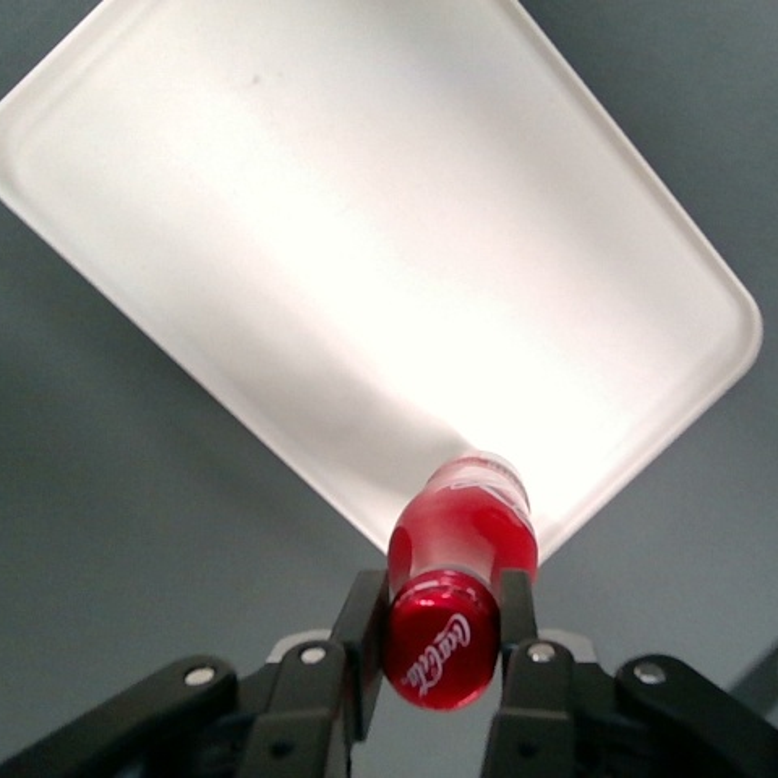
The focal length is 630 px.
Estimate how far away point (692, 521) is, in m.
0.397
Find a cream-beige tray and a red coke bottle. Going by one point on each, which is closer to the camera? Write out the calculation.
Cream-beige tray: pixel (354, 243), depth ≈ 33.8 cm
Red coke bottle: pixel (464, 524), depth ≈ 17.3 cm
Compare the depths: 17.3 < 33.8
Closer to the camera: red coke bottle
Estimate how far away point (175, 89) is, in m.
0.313
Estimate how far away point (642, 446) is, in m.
0.382
